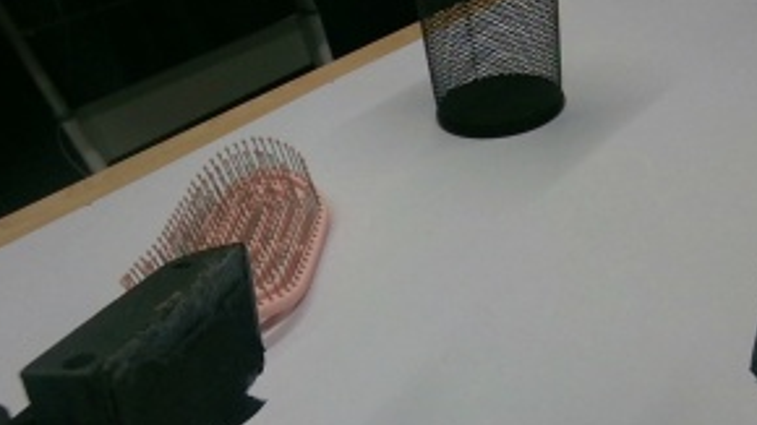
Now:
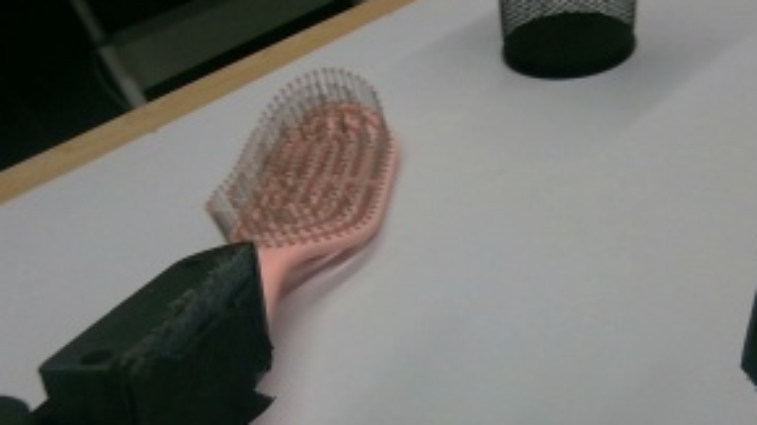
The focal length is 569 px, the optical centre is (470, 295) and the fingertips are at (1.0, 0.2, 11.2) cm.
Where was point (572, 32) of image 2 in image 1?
[503, 93]
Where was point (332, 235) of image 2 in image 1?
[261, 301]
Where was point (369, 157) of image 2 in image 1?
[298, 222]
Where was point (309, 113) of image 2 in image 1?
[238, 181]
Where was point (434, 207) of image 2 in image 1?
[364, 268]
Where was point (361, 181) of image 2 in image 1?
[289, 246]
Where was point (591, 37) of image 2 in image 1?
[521, 97]
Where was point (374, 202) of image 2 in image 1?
[302, 266]
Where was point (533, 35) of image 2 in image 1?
[466, 97]
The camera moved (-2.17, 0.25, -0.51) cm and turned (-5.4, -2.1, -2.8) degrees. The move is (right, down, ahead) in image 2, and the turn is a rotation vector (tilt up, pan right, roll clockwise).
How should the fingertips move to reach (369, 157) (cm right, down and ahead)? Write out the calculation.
Same point in image 1: (298, 222)
Lens distortion: small
With the camera's turn undone = (298, 222) rotated by (5.4, 2.1, 2.8) degrees = (323, 160)
Parallax in x = 323 − 369 = -46 px
Pixels from centre = 323 − 470 = -147 px
Depth = (focal length × move right − pixels from centre × move ahead) / parallax = (569 × (-2.17) − (-147) × (-0.51)) / (-46) = (-1234.73 − 74.97) / (-46) = -1309.7 / (-46) = 28.5 cm
Right of the camera = (x − centre x) × depth / focal length = (369 − 470) × 28.5 / 569 = -5.1 cm
Down from the camera = (y − centre y) × depth / focal length = (157 − 295) × 28.5 / 569 = -6.9 cm
From the fingertips = (right, down, depth) − fingertips = (-5.1, -6.9, 28.5) − (1.0, 0.2, 11.2) = (-6.1, -7.1, 17.3) cm
Between the fingers? no
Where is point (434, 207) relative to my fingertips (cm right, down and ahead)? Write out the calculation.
Same point in image 1: (364, 268)
Lens distortion: small
With the camera's turn undone = (364, 268) rotated by (5.4, 2.1, 2.8) degrees = (387, 210)
Parallax in x = 387 − 434 = -47 px
Pixels from centre = 387 − 470 = -83 px
Depth = (focal length × move right − pixels from centre × move ahead) / parallax = (569 × (-2.17) − (-83) × (-0.51)) / (-47) = (-1234.73 − 42.33) / (-47) = -1277.06 / (-47) = 27.2 cm
Right of the camera = (x − centre x) × depth / focal length = (434 − 470) × 27.2 / 569 = -1.7 cm
Down from the camera = (y − centre y) × depth / focal length = (207 − 295) × 27.2 / 569 = -4.2 cm
From the fingertips = (right, down, depth) − fingertips = (-1.7, -4.2, 27.2) − (1.0, 0.2, 11.2) = (-2.7, -4.4, 16.0) cm
Between the fingers? no
